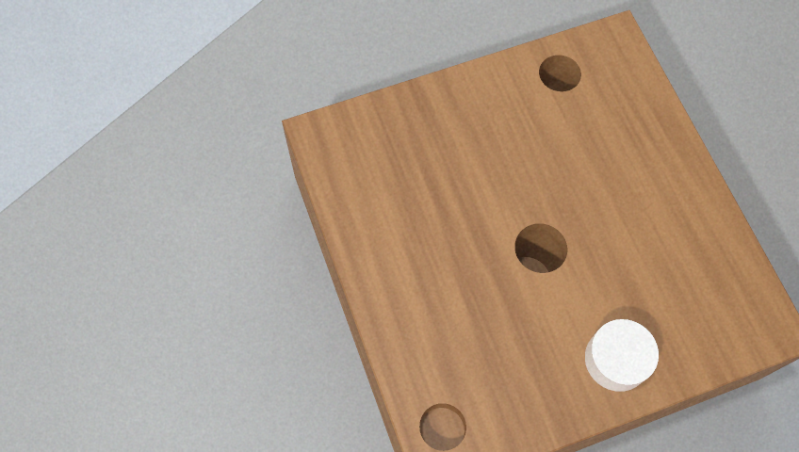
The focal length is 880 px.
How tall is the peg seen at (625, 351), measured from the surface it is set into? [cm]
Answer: 1.1
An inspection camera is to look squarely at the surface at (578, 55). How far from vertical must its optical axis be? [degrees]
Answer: 0
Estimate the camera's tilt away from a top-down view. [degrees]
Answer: 22
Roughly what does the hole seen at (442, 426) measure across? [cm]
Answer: 1.5
